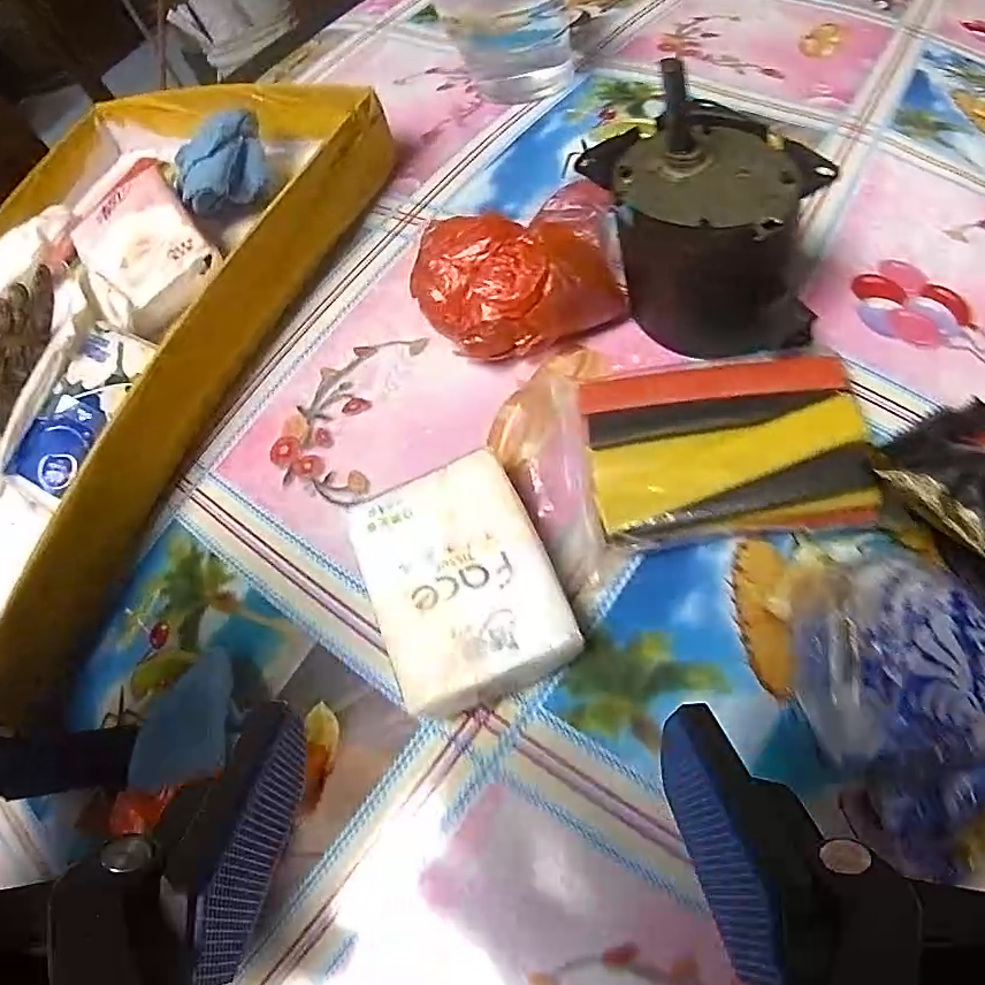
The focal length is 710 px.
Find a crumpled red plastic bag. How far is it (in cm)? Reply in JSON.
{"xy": [504, 281], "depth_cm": 21.8}
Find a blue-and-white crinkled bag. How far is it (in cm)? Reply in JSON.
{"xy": [907, 712], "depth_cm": 13.7}
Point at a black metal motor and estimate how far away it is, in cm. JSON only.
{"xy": [705, 252], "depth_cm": 17.8}
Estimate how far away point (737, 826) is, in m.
0.083
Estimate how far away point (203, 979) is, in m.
0.065
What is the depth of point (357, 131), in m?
0.268
